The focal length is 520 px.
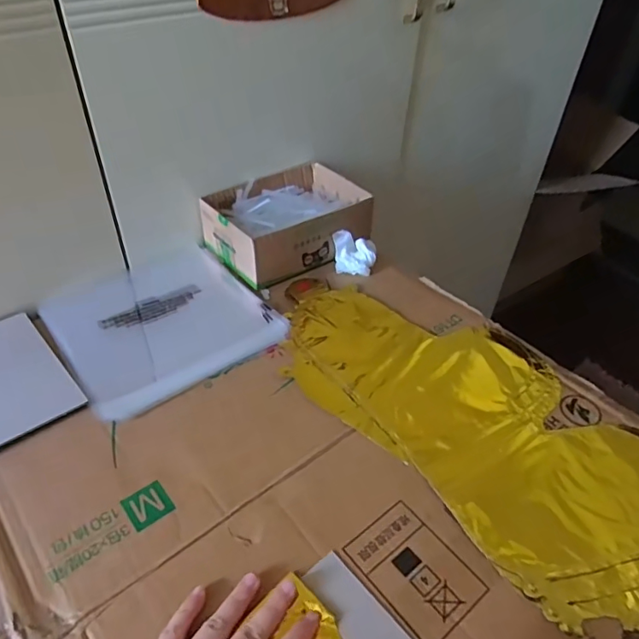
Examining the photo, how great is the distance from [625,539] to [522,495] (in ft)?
0.27

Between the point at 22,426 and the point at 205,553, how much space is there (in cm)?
21.6

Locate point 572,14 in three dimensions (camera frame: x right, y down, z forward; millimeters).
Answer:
(493, -594, 1047)

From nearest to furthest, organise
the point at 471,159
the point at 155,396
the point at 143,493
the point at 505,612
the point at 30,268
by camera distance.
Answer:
the point at 505,612 < the point at 143,493 < the point at 155,396 < the point at 30,268 < the point at 471,159

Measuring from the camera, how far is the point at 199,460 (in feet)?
1.46

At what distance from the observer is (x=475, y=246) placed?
1.49 metres

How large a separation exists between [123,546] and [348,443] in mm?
200

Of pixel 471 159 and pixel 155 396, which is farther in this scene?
pixel 471 159

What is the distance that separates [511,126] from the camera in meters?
1.26

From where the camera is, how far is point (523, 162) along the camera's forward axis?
1279 millimetres

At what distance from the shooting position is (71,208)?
678 mm

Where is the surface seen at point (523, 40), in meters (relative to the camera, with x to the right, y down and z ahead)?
(0.442, -0.605, 1.164)

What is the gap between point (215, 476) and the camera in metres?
0.43

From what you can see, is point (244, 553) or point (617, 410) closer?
point (244, 553)

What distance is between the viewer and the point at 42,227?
2.161 feet

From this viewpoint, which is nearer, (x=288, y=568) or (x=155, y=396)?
(x=288, y=568)

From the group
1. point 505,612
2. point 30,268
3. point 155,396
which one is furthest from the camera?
point 30,268

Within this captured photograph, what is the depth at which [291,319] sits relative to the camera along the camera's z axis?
584 millimetres

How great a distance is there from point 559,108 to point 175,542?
1.17 meters

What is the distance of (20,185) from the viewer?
0.64 m

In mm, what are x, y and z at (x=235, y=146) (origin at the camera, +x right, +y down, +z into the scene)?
(-126, -258, 789)

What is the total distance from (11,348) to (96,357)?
0.300ft

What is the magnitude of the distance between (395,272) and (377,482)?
29.7cm
